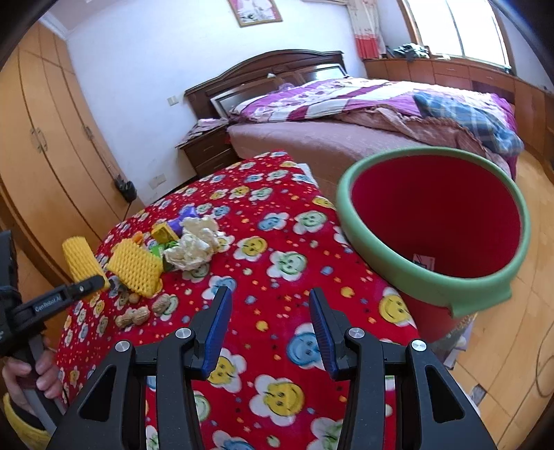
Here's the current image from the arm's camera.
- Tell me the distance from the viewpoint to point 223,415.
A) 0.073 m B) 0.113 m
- B) 0.113 m
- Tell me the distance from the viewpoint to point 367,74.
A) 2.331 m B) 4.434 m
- A) 2.331 m
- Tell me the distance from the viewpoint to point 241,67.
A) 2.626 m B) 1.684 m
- B) 1.684 m
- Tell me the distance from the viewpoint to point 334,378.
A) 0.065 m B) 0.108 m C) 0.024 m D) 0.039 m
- A) 0.065 m
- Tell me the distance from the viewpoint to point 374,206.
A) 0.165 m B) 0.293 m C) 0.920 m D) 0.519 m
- B) 0.293 m
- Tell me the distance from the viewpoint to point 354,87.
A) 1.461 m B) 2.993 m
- A) 1.461 m
